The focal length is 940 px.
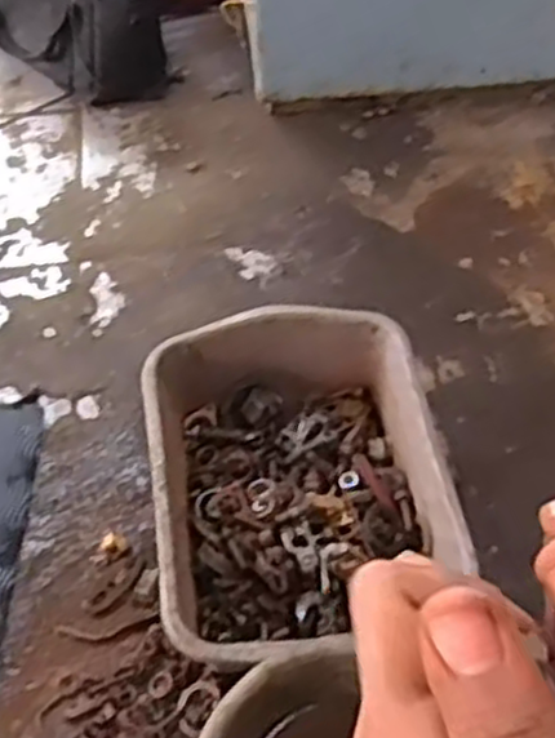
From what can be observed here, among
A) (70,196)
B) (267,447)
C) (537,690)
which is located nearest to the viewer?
(537,690)

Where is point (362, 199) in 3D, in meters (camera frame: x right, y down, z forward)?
(0.112, -0.225, 1.235)

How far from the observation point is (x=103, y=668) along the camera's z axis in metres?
0.884

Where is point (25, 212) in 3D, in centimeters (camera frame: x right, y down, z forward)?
(-32.5, -20.3, 122.4)

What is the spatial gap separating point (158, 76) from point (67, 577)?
29.97 inches

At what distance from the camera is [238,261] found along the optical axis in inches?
46.18

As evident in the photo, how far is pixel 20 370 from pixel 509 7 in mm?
688

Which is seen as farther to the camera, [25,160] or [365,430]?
[25,160]

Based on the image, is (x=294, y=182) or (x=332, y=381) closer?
(x=332, y=381)

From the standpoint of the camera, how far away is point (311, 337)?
3.255 feet

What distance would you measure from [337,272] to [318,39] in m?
0.290

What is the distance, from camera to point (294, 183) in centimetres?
125.1

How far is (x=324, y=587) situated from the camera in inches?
33.50

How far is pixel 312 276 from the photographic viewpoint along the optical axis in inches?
45.52

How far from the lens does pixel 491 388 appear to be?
1.052 meters

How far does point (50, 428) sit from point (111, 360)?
102mm

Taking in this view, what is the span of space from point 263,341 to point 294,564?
244 mm

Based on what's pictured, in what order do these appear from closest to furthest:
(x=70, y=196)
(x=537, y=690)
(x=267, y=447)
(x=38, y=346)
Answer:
1. (x=537, y=690)
2. (x=267, y=447)
3. (x=38, y=346)
4. (x=70, y=196)

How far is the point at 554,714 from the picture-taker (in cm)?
20.2

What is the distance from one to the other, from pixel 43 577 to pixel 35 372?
24.6cm

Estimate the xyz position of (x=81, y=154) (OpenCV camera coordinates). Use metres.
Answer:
(-0.267, -0.294, 1.283)

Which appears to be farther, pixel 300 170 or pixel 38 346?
pixel 300 170

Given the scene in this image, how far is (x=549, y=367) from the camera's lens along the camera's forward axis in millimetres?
1063
